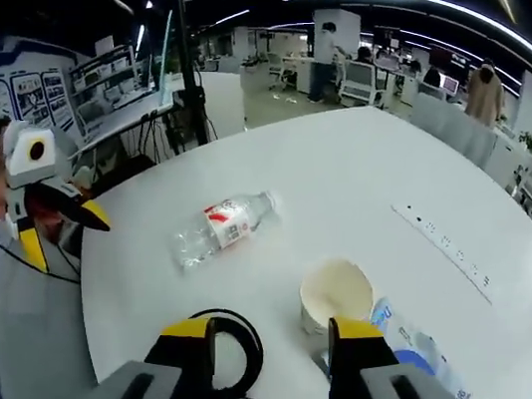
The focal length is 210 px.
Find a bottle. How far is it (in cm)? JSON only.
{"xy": [226, 221], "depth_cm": 27.4}
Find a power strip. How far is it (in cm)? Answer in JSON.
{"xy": [438, 238], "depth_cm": 29.1}
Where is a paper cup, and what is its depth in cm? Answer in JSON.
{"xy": [337, 290], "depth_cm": 19.5}
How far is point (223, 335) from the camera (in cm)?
22.0
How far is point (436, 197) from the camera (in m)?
0.367
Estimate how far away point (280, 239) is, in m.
0.314
